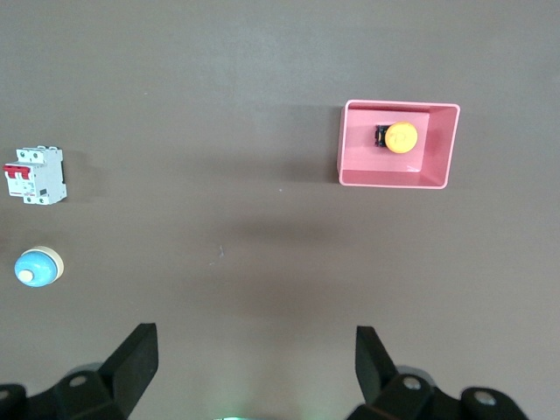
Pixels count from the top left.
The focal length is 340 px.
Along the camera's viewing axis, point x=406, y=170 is 50.9 cm out.
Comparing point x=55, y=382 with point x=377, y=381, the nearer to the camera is point x=377, y=381.
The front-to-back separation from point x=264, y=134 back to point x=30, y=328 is 9.2 cm.
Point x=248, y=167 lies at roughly 50.7 cm from the camera.
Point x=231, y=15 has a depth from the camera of 44.8 cm.
